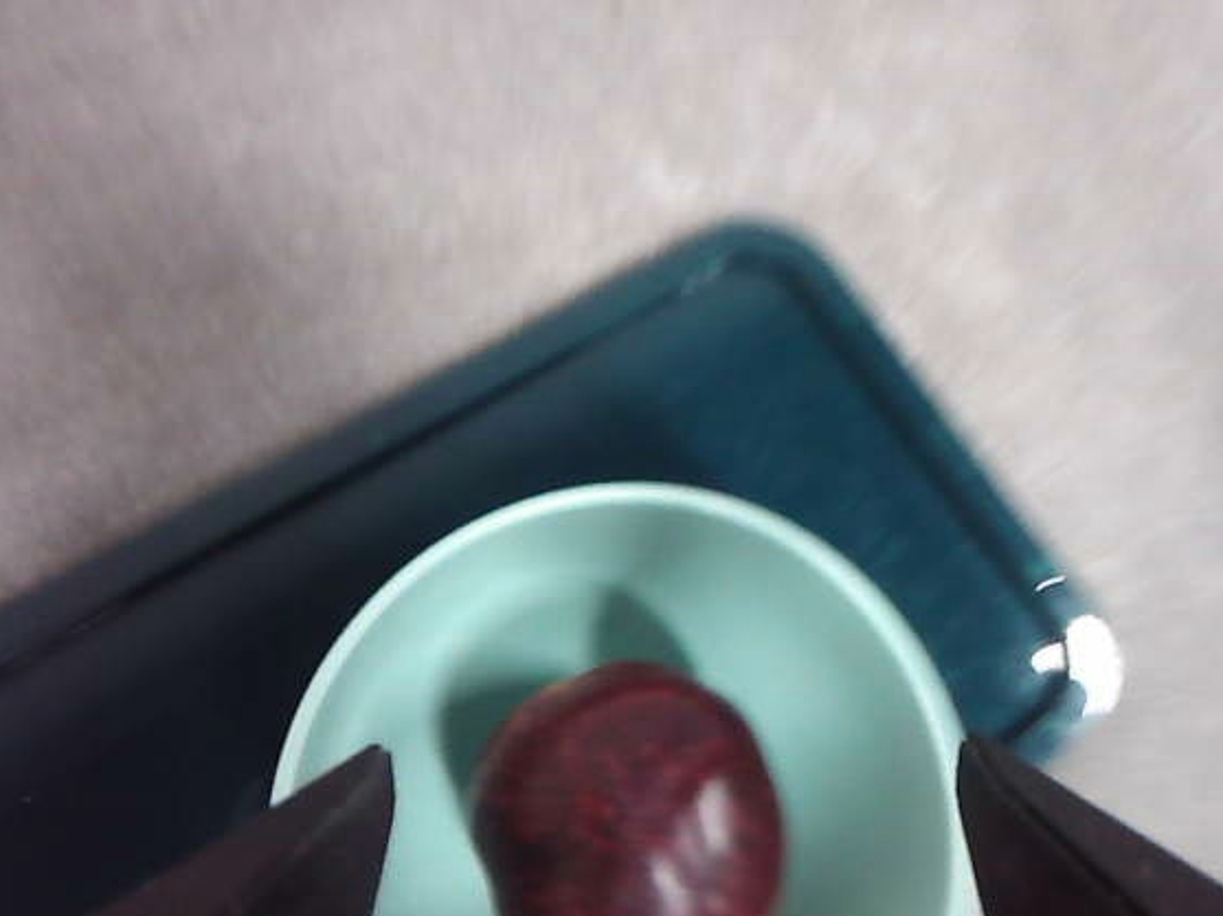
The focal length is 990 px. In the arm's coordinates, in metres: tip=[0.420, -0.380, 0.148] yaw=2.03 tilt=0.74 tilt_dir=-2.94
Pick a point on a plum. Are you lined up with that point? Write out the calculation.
Plum: pixel (677, 881)
Spot straight below the gripper: (617, 804)
Offset right in the picture ≈ 0.010 m
Offset up in the picture ≈ -0.013 m
Picture right, in the arm's axes = (cos(yaw), sin(yaw)) = (cos(2.03), sin(2.03)) = (-0.443, 0.896)
Picture up, in the arm's axes = (-sin(yaw), cos(yaw)) = (-0.896, -0.443)
Move = offset right × picture right + offset up × picture up = 0.010 × (-0.443, 0.896) + (-0.013) × (-0.896, -0.443) = (0.007, 0.015) m
New position = tip + move = (0.420, -0.380) + (0.007, 0.015) = (0.427, -0.365) m
Distance to move = √(0.007² + 0.015²) = 0.017 m
Lined up (within 0.02 m)? 0.017 < 0.02, so yes
